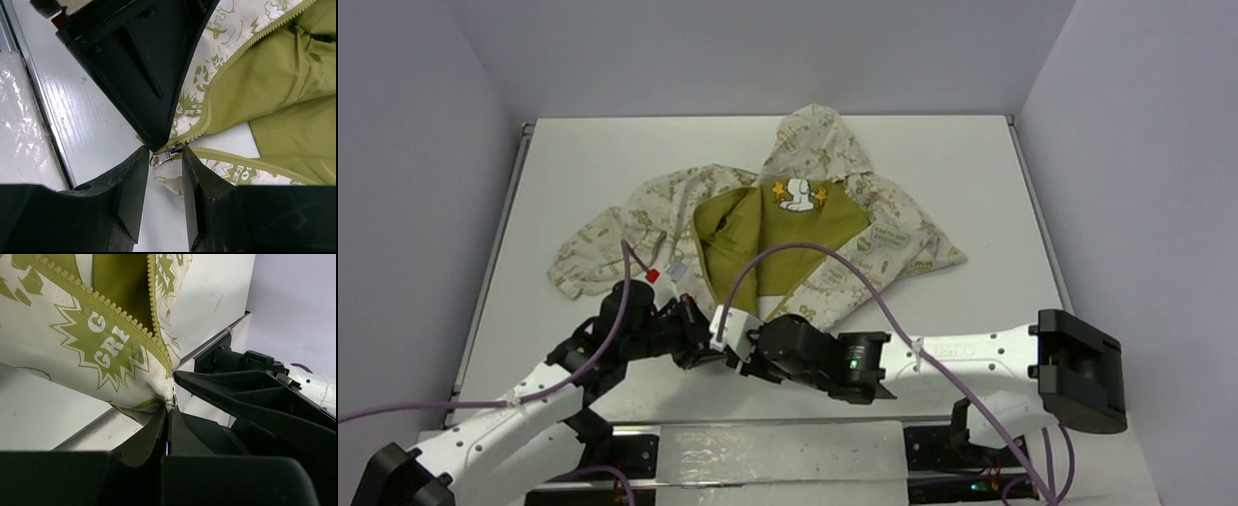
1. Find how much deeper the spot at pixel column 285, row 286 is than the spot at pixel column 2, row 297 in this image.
21.0 in
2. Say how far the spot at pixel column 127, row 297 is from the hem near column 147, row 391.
3.7 in
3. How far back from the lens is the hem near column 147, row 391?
5.4 in
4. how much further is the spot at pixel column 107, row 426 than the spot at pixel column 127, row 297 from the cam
3.5 in
